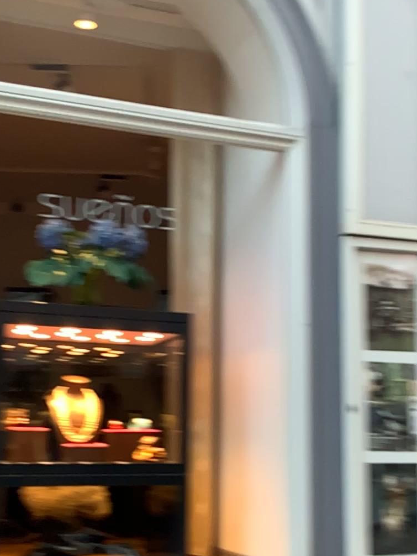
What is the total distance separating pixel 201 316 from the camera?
448cm

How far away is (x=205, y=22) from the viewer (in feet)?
14.6

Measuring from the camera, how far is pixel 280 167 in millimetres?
4228

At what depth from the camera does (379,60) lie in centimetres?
434

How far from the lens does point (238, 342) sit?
443 cm

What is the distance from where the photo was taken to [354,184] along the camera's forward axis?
4.13 m

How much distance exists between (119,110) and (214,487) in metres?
1.88

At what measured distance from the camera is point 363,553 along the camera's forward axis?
3.92 meters

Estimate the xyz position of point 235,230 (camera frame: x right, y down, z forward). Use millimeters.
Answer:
(138, -250, 4621)

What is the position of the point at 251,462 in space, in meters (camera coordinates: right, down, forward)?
(0.21, 0.89, 4.21)

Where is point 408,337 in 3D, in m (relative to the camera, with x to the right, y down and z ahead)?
(0.98, 0.29, 4.27)

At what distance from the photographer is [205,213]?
185 inches

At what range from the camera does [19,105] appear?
147 inches

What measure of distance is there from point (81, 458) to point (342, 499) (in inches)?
48.4
